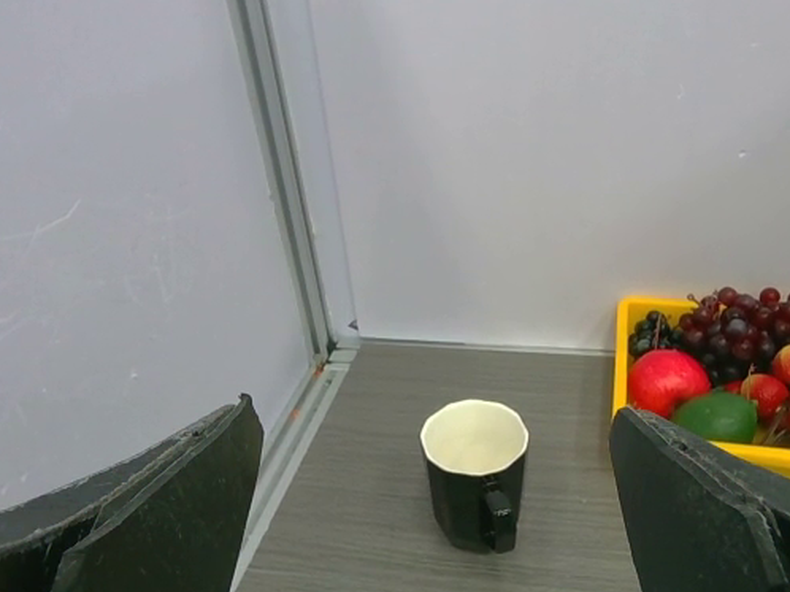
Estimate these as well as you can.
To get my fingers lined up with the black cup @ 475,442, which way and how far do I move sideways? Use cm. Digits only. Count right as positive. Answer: 2.3
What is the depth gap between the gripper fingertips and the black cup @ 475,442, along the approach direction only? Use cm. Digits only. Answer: 19.1
